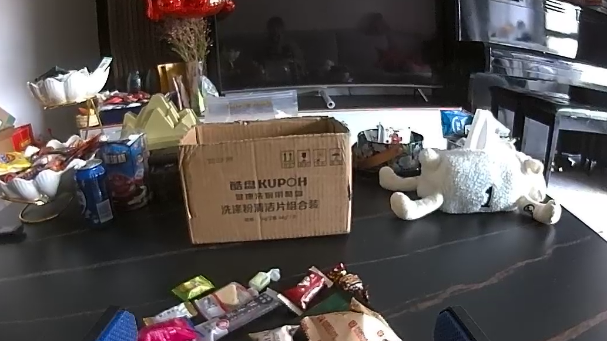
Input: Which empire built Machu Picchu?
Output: the Inca Empire
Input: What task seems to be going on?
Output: probably packing snacks into a box
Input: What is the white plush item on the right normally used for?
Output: holding and dispensing tissues
Input: I need the width of the open cardboard box located at (268, 181). In m, please. No need to be exact. Tell me briefly.
Output: Somewhere near 0.23 m.
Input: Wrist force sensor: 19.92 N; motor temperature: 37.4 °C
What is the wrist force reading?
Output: 19.92 N
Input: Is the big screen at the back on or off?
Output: off
